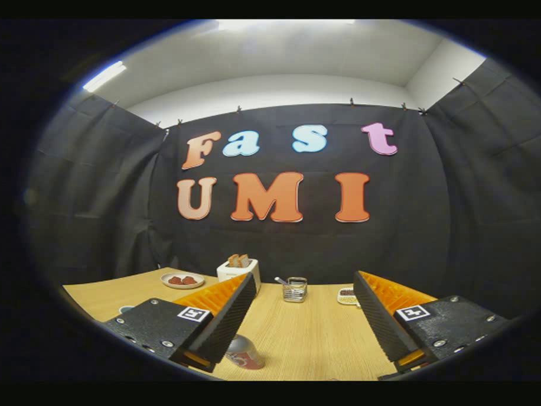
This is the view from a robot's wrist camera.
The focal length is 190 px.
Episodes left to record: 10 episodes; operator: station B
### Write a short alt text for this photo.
A two-jawed gripper reaches over a wooden table in front of a black curtain with colourful letters on it.

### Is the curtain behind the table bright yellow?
No, the curtain behind the table is black.

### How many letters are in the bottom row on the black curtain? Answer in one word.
Three

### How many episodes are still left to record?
There are 10 episodes left to record.

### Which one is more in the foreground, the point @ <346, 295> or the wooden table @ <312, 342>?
The wooden table.

